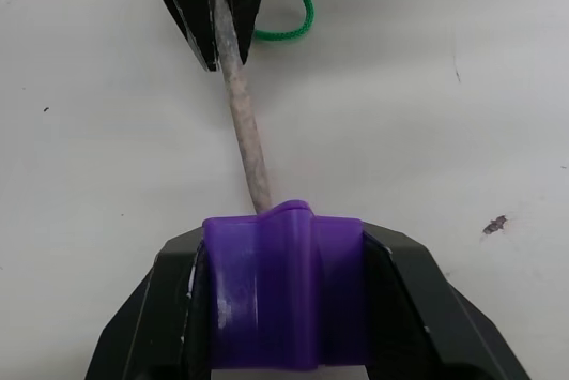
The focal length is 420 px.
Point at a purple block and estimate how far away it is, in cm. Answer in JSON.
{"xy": [288, 303], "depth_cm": 7.4}
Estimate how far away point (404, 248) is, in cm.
7.4
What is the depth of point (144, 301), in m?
0.067
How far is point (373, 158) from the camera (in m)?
0.117
